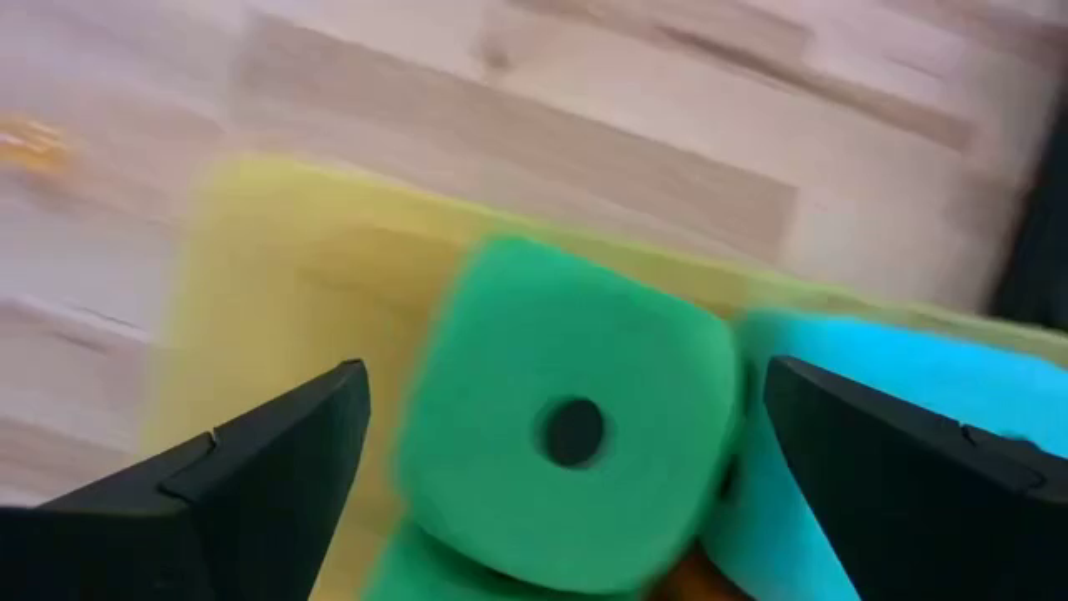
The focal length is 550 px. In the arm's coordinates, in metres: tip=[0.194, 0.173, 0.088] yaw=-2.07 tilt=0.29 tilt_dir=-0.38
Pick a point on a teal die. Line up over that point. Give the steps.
Teal die: pixel (911, 364)
Going straight down, the gripper lands at: (579, 368)
Offset right in the image ≈ 0.081 m
Offset up in the image ≈ 0.000 m
Image right, in the arm's axes = (cos(yaw), sin(yaw)) = (cos(-2.07), sin(-2.07)) = (-0.479, -0.878)
Image up, in the arm's axes = (-sin(yaw), cos(yaw)) = (0.878, -0.479)
Move = offset right · image right + offset up · image up = 0.081 · (-0.479, -0.878) + 0.000 · (0.878, -0.479) = (-0.039, -0.071) m
Target = tip + move = (0.194, 0.173) + (-0.039, -0.071) = (0.155, 0.102) m
Distance to move = √((-0.039)² + (-0.071)²) = 0.081 m
Lined up already (within 0.02 m)? 0.081 ≥ 0.02, so no
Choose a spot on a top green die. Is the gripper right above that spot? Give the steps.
Top green die: pixel (568, 419)
Going straight down, the gripper lands at: (579, 368)
Offset right in the image ≈ -0.003 m
Offset up in the image ≈ -0.013 m
Image right, in the arm's axes = (cos(yaw), sin(yaw)) = (cos(-2.07), sin(-2.07)) = (-0.479, -0.878)
Image up, in the arm's axes = (-sin(yaw), cos(yaw)) = (0.878, -0.479)
Move = offset right · image right + offset up · image up = -0.003 · (-0.479, -0.878) + (-0.013) · (0.878, -0.479) = (-0.010, 0.009) m
Target = tip + move = (0.194, 0.173) + (-0.010, 0.009) = (0.184, 0.182) m
Distance to move = √((-0.010)² + 0.009²) = 0.013 m
Lined up (within 0.02 m)? 0.013 < 0.02, so yes
